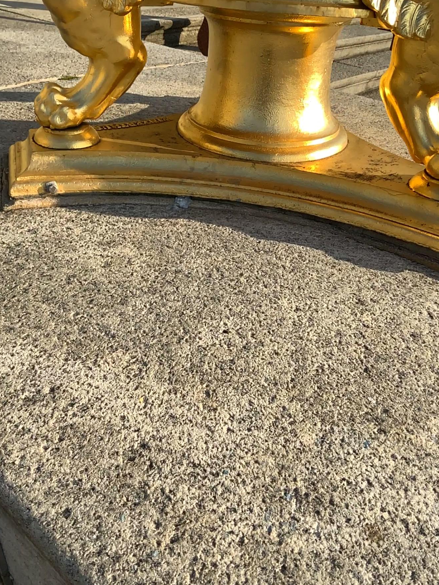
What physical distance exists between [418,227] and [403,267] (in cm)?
7

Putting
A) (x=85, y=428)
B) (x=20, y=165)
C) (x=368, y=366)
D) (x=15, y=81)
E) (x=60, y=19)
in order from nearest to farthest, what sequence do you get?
1. (x=85, y=428)
2. (x=368, y=366)
3. (x=60, y=19)
4. (x=20, y=165)
5. (x=15, y=81)

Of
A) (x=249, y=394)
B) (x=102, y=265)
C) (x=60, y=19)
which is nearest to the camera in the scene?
(x=249, y=394)

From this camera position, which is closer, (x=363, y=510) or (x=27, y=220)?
(x=363, y=510)

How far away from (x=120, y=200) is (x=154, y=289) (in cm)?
25

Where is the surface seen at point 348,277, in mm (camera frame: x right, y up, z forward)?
(179, 21, 732)

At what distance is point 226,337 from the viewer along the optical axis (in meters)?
0.61

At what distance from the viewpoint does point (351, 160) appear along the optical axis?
898mm

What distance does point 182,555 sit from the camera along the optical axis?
41cm

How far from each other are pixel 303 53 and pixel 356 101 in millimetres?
644

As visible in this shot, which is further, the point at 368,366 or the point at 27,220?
the point at 27,220

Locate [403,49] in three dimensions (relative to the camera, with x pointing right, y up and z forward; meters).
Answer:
(0.25, 0.34, 0.72)

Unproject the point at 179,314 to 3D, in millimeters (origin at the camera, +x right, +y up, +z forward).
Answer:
(-48, -27, 639)

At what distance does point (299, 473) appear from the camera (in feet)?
1.55

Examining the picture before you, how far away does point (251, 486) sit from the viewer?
0.46 meters

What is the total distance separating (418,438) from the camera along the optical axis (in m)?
0.51

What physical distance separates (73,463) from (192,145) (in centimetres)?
61

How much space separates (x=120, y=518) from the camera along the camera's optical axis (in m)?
0.43

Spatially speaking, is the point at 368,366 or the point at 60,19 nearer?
the point at 368,366

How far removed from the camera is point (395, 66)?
0.75 meters

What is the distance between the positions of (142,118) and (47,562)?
893 mm

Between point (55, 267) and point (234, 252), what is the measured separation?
0.25 meters

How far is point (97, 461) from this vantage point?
469 millimetres
